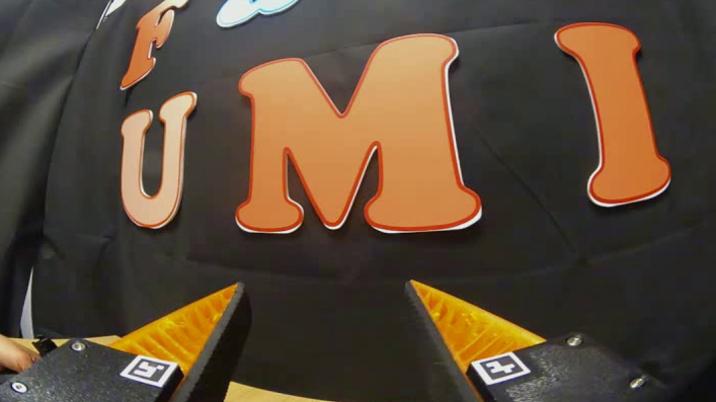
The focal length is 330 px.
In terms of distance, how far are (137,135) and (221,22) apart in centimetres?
35.9

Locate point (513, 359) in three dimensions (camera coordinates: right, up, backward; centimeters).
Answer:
(4.7, -5.6, -7.8)

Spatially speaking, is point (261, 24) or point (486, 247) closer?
point (486, 247)

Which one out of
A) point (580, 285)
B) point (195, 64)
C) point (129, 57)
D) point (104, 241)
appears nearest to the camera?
point (580, 285)

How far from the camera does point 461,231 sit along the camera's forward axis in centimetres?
38.2

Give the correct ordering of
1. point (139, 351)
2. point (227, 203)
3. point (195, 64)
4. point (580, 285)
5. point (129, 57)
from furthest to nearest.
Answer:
point (129, 57) > point (195, 64) > point (227, 203) > point (580, 285) > point (139, 351)

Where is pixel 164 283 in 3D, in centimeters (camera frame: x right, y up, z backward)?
(-37.5, -20.4, -55.0)

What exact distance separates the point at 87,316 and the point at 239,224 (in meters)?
0.656

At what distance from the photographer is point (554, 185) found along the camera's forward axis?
1.134ft

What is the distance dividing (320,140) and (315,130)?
0.065ft

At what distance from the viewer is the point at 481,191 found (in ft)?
1.227

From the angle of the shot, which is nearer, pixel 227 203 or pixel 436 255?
pixel 436 255

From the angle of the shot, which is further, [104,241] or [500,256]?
[104,241]

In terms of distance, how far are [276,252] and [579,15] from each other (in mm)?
619

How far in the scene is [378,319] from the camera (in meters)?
0.412

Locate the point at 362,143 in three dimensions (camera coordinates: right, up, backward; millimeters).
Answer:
(6, 86, -422)

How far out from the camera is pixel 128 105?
25.65 inches

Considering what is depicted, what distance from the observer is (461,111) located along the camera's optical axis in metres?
0.387

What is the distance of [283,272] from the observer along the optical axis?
459 mm

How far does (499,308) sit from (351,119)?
1.134 feet

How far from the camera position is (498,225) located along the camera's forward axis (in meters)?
0.367

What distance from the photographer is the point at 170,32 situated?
0.633 metres

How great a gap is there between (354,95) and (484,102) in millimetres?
179
